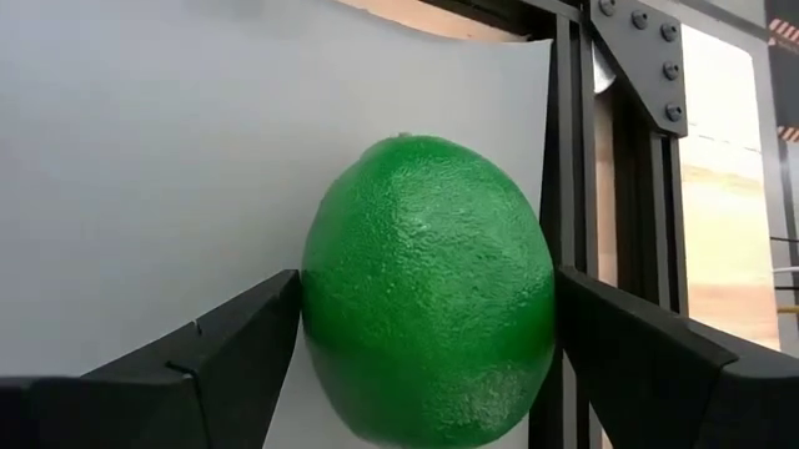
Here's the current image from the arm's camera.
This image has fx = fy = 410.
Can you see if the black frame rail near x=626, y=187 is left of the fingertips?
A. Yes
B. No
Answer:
B
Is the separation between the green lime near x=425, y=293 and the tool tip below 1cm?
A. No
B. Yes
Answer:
A
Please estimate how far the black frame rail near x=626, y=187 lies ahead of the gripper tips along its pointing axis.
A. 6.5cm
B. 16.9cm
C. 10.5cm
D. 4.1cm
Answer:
C
